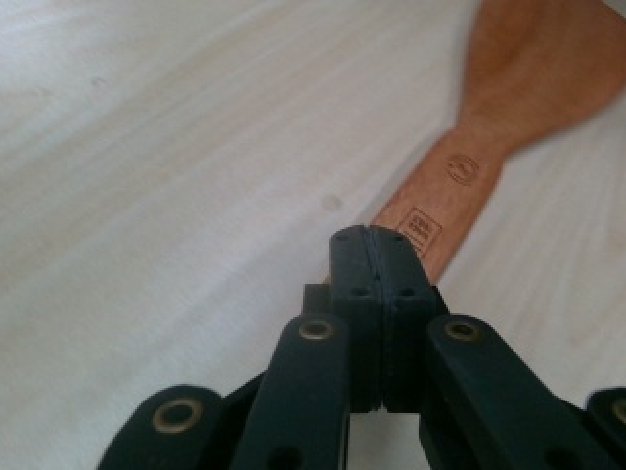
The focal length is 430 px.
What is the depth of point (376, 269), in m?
0.09
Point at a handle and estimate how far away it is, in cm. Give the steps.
Position in the image: (435, 204)
Endpoints: (413, 172), (472, 220)
Size in pixels = √((472 - 413)² + (220 - 172)²) = 76 px
Physical size ≈ 2.4 cm
Distance from the camera = focal length · physical size / size in pixels = 430 · 2.4 / 76 = 13.6 cm
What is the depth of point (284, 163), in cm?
13.7
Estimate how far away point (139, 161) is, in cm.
12.7
